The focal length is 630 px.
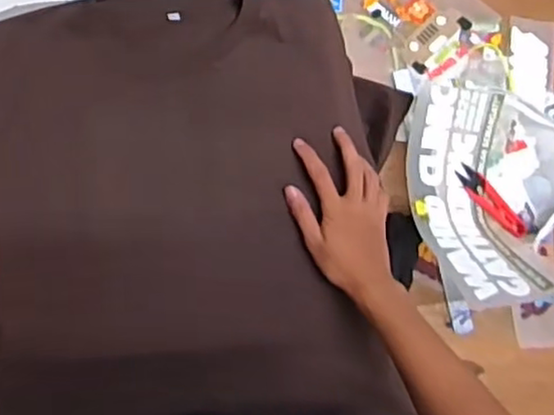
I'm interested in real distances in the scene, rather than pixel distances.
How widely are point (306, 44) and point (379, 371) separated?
362 mm

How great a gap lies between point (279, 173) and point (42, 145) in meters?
0.27

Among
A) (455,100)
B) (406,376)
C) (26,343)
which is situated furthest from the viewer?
(455,100)

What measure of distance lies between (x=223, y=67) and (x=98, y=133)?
0.16m

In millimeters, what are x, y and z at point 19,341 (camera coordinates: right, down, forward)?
(-292, 153, 694)

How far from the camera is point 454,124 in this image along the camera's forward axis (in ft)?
2.66

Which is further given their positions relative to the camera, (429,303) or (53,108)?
(429,303)

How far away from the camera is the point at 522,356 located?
2.883 ft

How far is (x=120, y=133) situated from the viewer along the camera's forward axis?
0.70 m

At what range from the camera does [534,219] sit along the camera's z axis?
0.86m

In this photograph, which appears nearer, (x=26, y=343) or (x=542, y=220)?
(x=26, y=343)

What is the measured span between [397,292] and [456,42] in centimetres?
36.5

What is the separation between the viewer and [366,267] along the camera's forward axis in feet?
2.25

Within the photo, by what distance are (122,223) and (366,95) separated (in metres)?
0.34

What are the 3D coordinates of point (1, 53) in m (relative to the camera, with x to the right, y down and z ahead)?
(-0.296, -0.164, 0.624)

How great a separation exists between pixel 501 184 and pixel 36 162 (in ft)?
1.88

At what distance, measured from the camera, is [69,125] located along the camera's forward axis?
2.230 ft

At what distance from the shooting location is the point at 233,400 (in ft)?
2.51

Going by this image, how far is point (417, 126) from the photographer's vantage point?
2.625 feet

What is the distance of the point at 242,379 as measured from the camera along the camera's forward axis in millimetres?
764

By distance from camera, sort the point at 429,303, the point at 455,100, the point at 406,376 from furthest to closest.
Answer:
the point at 429,303
the point at 455,100
the point at 406,376

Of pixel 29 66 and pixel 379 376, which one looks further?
pixel 379 376

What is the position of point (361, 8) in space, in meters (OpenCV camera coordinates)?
(0.107, -0.262, 0.836)
